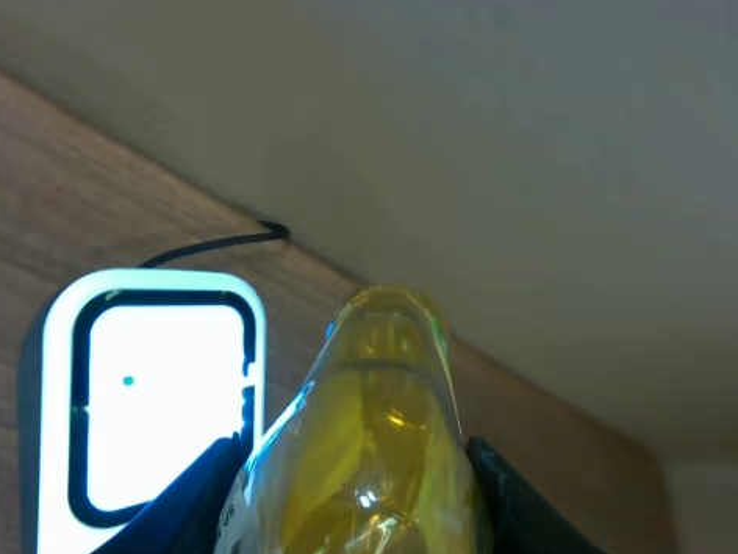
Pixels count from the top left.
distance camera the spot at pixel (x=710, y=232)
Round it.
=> 12 in
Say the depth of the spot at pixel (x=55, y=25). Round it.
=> 9 in
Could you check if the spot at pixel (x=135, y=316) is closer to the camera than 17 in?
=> Yep
